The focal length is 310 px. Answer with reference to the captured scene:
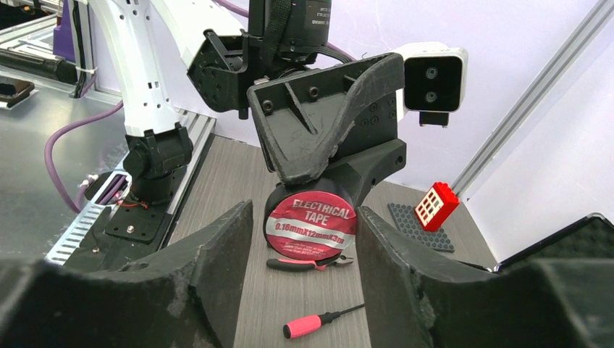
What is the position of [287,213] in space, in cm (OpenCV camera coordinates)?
(-1.0, 1.7, 13.8)

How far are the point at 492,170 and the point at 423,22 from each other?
0.439 meters

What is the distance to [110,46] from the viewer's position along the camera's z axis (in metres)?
0.409

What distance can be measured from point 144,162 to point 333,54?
0.323 m

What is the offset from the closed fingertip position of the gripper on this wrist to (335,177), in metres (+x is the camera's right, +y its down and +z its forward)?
(0.019, -0.015, 0.039)

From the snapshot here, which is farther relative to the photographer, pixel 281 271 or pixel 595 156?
pixel 595 156

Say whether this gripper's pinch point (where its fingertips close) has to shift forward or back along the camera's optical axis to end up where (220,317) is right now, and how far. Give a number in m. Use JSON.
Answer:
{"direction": "back", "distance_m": 0.050}

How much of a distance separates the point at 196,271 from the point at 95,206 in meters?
0.528

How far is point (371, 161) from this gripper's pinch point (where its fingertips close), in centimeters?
8.0

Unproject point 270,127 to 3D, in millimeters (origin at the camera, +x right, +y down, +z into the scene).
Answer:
(-21, -26, 175)

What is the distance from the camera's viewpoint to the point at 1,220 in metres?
0.437

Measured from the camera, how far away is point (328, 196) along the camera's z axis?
0.444 ft

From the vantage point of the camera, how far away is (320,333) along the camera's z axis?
462mm

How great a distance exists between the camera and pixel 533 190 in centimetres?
70.8

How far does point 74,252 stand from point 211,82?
329 mm

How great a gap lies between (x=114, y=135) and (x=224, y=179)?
0.803 feet

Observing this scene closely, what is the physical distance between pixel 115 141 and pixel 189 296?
0.672 metres

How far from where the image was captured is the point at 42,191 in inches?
19.31

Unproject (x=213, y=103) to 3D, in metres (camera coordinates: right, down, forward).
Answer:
(-0.096, -0.072, 0.315)

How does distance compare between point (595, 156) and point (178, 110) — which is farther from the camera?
point (178, 110)

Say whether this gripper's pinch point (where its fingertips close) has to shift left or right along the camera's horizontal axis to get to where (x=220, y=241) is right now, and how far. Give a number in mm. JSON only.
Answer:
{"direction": "left", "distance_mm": 24}

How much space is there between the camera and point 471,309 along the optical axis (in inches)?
1.97

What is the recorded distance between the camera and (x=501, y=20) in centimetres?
65.8

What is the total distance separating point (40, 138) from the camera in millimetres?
574

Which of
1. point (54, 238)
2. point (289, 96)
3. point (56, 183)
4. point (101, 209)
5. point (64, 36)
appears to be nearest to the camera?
point (289, 96)

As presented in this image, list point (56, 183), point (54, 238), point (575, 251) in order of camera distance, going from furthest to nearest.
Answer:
point (575, 251) > point (54, 238) > point (56, 183)

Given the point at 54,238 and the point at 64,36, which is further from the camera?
the point at 64,36
